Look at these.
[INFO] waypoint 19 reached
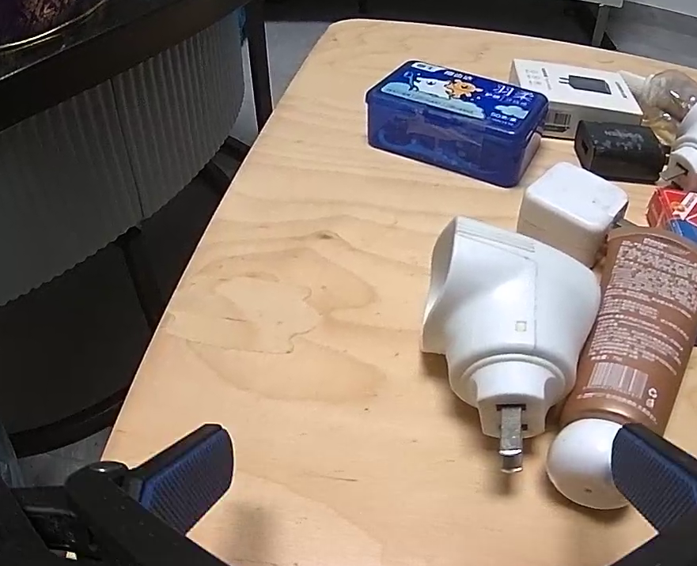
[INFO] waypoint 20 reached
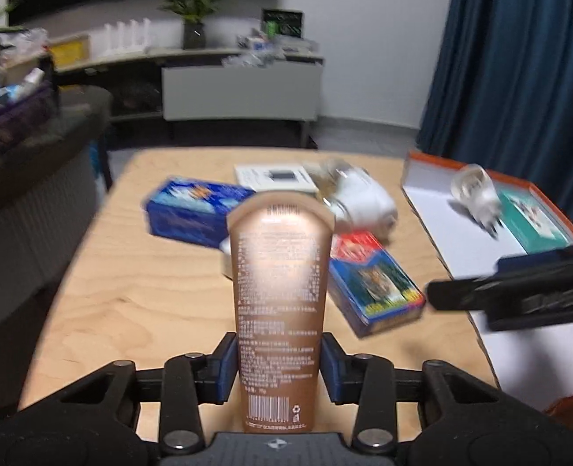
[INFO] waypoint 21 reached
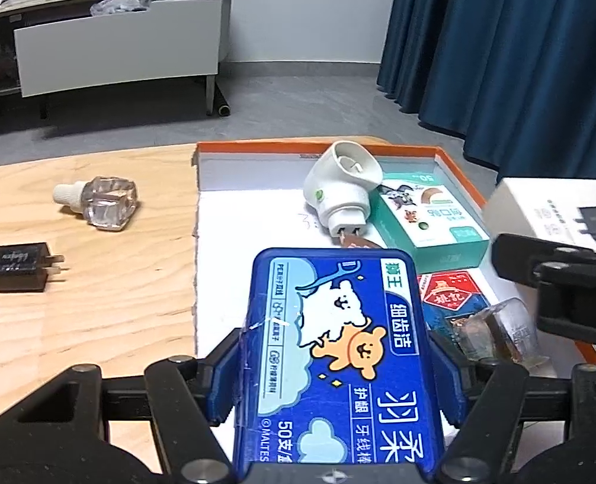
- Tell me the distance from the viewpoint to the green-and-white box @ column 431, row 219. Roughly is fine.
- 34 centimetres
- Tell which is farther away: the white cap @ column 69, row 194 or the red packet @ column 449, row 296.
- the white cap
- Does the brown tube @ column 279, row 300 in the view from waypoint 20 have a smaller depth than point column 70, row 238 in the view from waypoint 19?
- yes
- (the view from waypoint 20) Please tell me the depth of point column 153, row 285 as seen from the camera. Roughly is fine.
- 23 centimetres
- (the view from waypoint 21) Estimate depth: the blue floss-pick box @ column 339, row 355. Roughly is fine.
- 13 centimetres
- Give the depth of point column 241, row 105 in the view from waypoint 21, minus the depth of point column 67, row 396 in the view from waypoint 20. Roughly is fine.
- 146 centimetres
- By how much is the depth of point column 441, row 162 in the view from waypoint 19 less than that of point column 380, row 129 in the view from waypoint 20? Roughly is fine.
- 156 centimetres
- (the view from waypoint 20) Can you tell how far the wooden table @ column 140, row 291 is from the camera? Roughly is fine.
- 23 centimetres
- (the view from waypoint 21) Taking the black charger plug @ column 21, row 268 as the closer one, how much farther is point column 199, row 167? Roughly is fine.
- 11 centimetres
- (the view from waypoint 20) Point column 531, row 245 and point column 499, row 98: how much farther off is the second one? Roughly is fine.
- 88 centimetres
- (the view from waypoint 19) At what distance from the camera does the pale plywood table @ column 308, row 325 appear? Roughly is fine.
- 24 centimetres
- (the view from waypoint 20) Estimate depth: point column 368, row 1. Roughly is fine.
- 138 centimetres
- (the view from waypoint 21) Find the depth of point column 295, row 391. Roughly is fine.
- 12 centimetres
